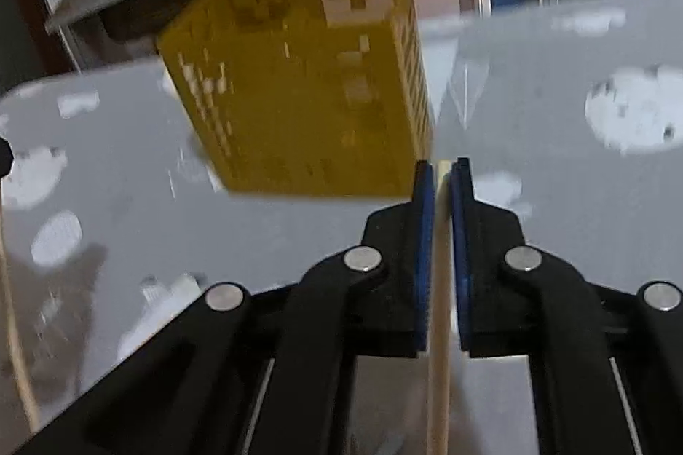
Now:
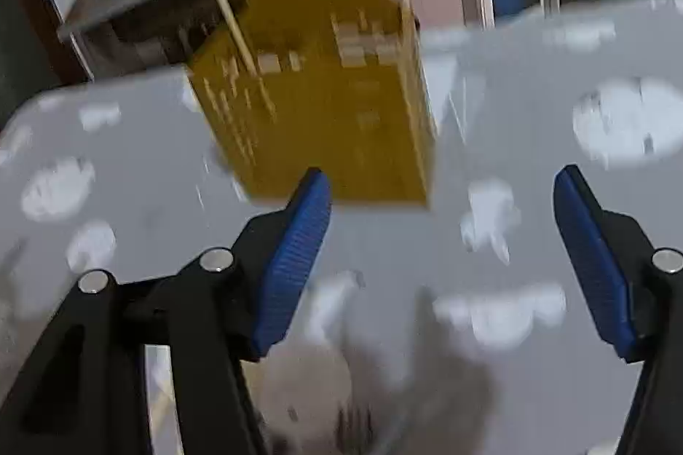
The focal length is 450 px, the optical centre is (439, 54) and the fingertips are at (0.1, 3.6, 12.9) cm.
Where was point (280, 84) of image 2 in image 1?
[261, 57]
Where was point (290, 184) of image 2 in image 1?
[271, 175]
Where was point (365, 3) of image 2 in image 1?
out of view
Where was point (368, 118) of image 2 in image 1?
[358, 96]
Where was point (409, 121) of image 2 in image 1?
[404, 97]
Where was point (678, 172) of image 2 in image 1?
out of view
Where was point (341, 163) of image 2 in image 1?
[327, 150]
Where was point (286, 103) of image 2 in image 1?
[267, 81]
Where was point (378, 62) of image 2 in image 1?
[370, 29]
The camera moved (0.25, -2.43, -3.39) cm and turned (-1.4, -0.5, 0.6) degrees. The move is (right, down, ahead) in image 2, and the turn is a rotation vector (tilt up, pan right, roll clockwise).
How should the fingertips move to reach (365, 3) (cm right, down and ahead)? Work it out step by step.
In image 1: out of view, so can't triangulate
Depth by eye ≈ 31.6 cm
Right of the camera = (x − centre x) × depth ÷ focal length = (365 − 439) × 31.6 ÷ 450 = -5.2 cm
Down from the camera = (y − centre y) × depth ÷ focal length = (3 − 54) × 31.6 ÷ 450 = -3.6 cm
Offset = (right, down, depth) − fingertips = (-5.2, -3.6, 31.6) − (0.1, 3.6, 12.9) = (-5.3, -7.2, 18.7) cm
Would the fingertips close on that exact spot? no
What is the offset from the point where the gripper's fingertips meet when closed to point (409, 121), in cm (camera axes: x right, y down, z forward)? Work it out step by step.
In image 1: (404, 97)
Lens distortion: small
Without the rotation = (404, 97) rotated by (1.4, 0.5, -0.6) degrees = (408, 86)
Parallax in y = 86 − 121 = -35 px
Pixels from centre = 86 − 54 = 32 px
Depth = (focal length × move down − pixels from centre × move ahead) ÷ parallax = (450 × (-2.43) − 32 × (-3.39)) ÷ (-35) = (-1093.5 − (-108.48)) ÷ (-35) = -985.02 ÷ (-35) = 28.1 cm
Right of the camera = (x − centre x) × depth ÷ focal length = (409 − 439) × 28.1 ÷ 450 = -1.9 cm
Down from the camera = (y − centre y) × depth ÷ focal length = (121 − 54) × 28.1 ÷ 450 = 4.2 cm
Offset = (right, down, depth) − fingertips = (-1.9, 4.2, 28.1) − (0.1, 3.6, 12.9) = (-2.0, 0.6, 15.2) cm
Would the fingertips close on that exact spot? no
